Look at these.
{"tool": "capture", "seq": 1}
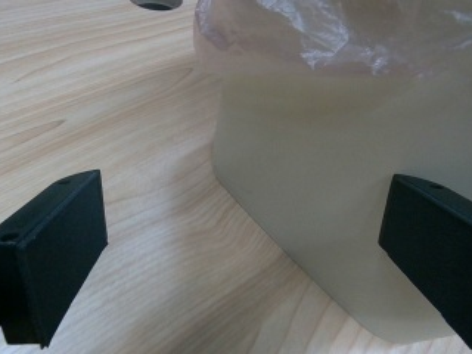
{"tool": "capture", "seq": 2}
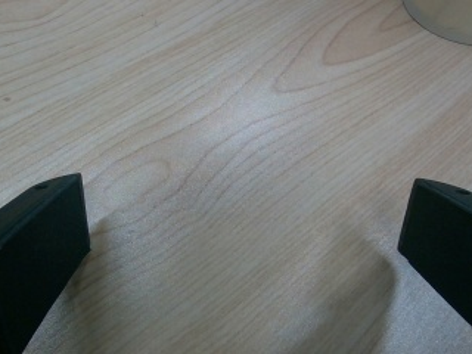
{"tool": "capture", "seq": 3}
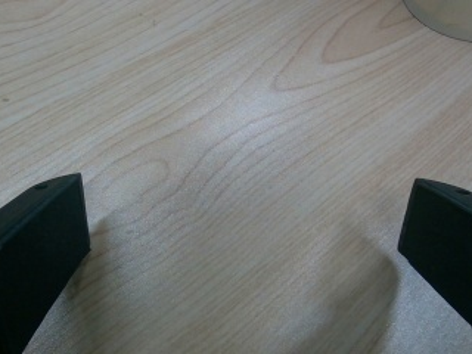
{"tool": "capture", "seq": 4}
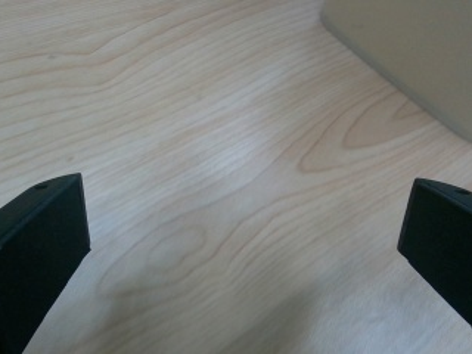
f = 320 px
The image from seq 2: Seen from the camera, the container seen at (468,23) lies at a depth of 15.1 cm.
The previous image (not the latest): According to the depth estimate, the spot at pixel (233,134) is 11.5 cm from the camera.
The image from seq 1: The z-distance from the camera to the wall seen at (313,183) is 11.3 cm.
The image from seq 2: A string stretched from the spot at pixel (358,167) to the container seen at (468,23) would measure 9.7 cm.
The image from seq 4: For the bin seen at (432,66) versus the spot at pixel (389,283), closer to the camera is the spot at pixel (389,283).
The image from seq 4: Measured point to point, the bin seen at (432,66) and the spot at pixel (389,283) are 11.7 cm apart.
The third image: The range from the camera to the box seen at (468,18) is 15.0 cm.
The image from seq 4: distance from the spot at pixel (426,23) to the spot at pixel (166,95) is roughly 13.6 cm
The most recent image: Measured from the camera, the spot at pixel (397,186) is 15.1 cm away.
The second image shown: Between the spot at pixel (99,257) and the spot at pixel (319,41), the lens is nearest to the spot at pixel (99,257).
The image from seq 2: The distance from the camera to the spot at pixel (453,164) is 12.2 cm.
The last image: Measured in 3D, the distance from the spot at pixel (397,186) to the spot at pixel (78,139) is 14.6 cm.
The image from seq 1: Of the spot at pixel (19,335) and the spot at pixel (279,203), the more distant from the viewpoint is the spot at pixel (279,203).
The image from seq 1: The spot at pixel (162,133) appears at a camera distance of 18.7 cm.
